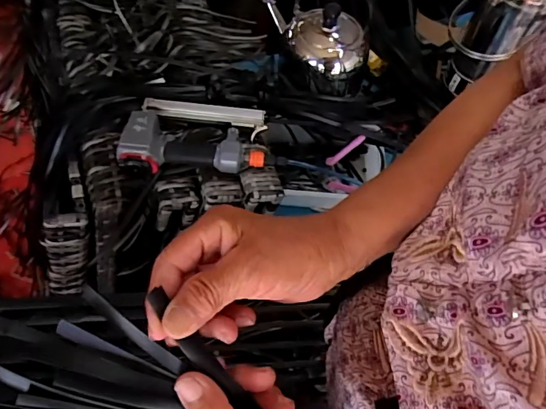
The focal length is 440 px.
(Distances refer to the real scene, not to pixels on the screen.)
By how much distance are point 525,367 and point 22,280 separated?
1.490 meters

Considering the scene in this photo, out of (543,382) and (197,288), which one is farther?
(197,288)

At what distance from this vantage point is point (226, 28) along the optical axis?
994mm

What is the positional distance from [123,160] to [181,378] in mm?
524

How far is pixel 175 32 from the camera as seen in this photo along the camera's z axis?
931mm

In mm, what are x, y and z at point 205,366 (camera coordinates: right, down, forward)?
(-40, 97, 266)

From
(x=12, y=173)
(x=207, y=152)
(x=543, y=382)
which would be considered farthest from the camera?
(x=12, y=173)

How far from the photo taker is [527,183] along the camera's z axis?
19.9 centimetres

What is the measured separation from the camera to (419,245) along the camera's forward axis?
28.7cm

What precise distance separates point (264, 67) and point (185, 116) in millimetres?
494

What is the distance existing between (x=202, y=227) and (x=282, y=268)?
5.5cm

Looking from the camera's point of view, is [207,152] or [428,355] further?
[207,152]

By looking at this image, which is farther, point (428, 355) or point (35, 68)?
point (35, 68)

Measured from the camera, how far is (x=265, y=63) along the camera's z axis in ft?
3.973

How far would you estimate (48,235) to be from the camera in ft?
2.413

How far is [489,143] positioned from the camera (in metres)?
0.253

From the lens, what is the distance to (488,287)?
8.39 inches

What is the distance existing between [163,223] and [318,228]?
1.795 ft

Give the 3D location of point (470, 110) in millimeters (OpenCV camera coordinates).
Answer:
(147, -70, 331)

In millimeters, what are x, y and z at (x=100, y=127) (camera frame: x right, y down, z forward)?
(-311, -138, 799)

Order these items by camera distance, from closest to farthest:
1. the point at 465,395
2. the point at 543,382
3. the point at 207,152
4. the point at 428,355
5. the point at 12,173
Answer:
the point at 543,382
the point at 465,395
the point at 428,355
the point at 207,152
the point at 12,173

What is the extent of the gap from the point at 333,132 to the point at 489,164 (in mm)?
750

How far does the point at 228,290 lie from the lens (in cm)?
25.4
